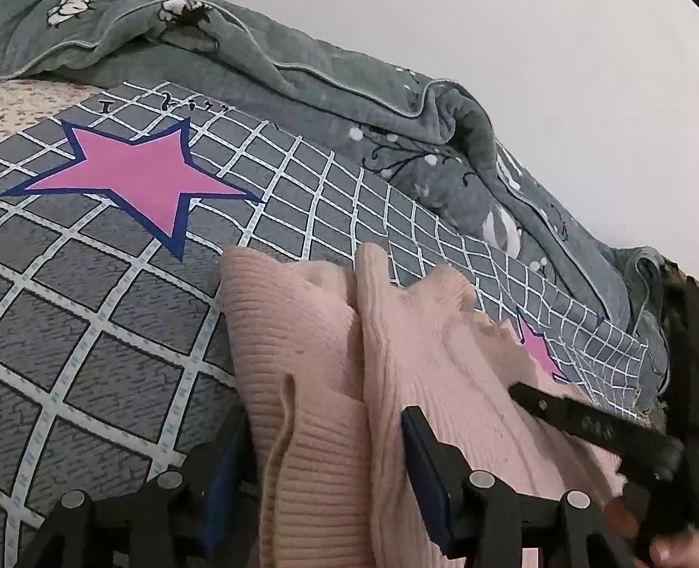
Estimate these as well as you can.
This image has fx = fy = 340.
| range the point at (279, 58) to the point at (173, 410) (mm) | 438 |
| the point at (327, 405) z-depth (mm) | 104 |
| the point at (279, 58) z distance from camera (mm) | 374 |
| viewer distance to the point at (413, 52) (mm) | 705 |
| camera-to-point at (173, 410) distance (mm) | 102 |
